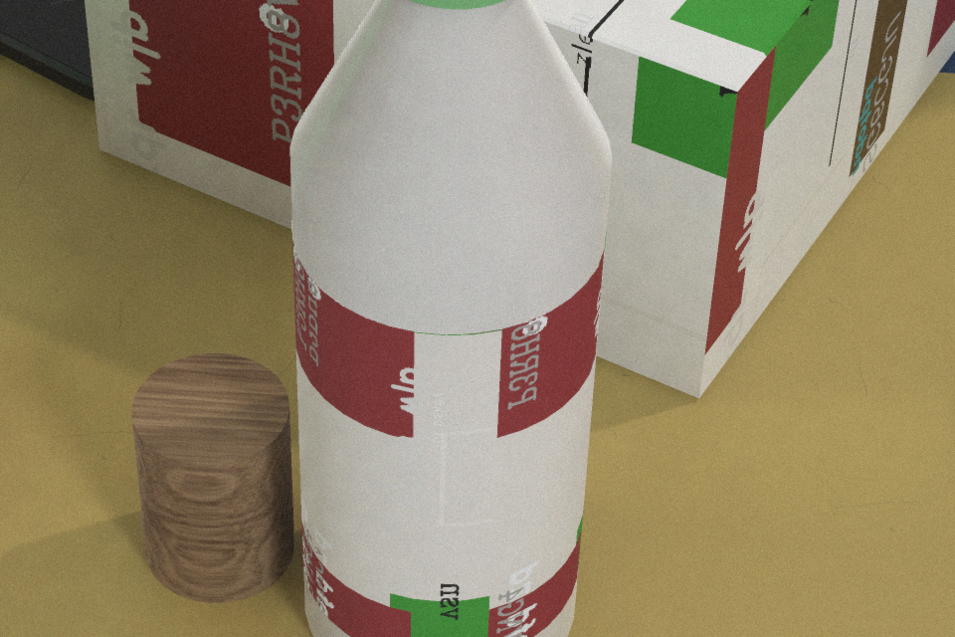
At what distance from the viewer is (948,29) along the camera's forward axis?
0.72 m

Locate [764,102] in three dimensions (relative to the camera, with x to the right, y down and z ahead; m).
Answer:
(0.067, -0.051, 0.581)

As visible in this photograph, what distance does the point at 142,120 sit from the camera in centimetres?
67.5

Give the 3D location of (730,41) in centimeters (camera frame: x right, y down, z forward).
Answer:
(5.9, -6.4, 57.2)

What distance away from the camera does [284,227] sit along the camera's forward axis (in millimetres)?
672

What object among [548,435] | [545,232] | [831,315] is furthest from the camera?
[831,315]

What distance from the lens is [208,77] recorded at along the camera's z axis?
2.133 feet

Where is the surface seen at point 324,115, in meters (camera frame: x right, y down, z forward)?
(-0.029, -0.039, 0.472)

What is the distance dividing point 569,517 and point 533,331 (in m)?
0.07

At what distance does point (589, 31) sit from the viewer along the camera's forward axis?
0.57m

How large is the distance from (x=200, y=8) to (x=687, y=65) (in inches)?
5.52

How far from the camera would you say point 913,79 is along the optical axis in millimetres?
704

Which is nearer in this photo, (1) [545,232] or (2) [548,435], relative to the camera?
(1) [545,232]

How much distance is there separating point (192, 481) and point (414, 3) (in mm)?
145

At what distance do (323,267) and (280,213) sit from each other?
0.19 meters

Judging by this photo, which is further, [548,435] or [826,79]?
[826,79]

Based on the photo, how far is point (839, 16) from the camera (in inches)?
24.06

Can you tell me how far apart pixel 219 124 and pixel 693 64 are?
0.15 m

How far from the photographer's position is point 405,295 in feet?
1.55

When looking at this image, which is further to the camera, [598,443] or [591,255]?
[598,443]

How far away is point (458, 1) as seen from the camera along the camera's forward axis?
0.44 m

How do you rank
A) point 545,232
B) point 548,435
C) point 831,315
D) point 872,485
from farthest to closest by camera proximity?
point 831,315, point 872,485, point 548,435, point 545,232

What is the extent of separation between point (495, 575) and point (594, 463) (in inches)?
3.48
